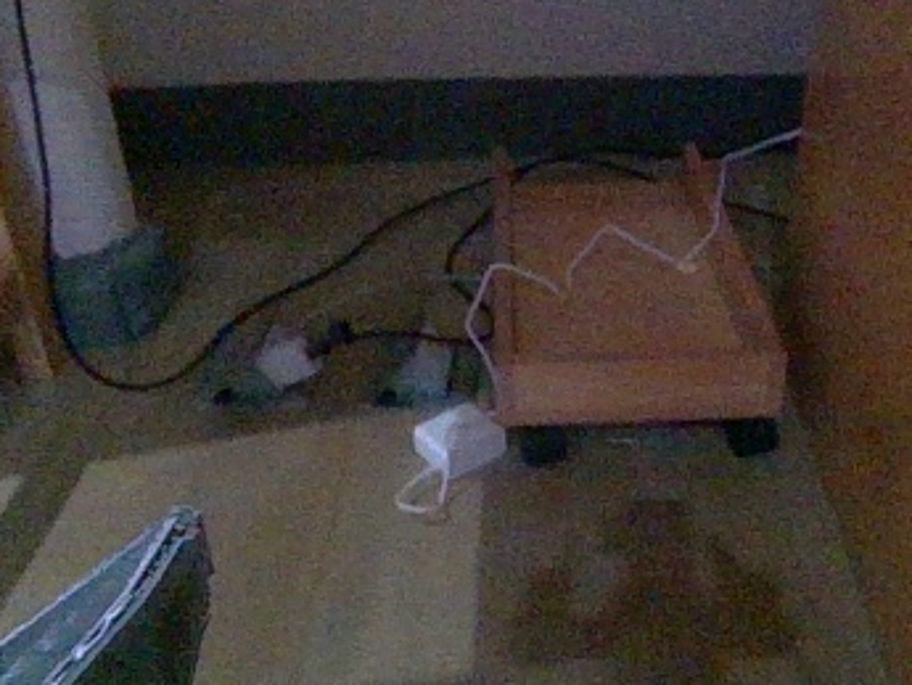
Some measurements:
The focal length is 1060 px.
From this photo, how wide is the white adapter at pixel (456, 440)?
72 mm.
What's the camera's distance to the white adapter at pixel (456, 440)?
947 mm.
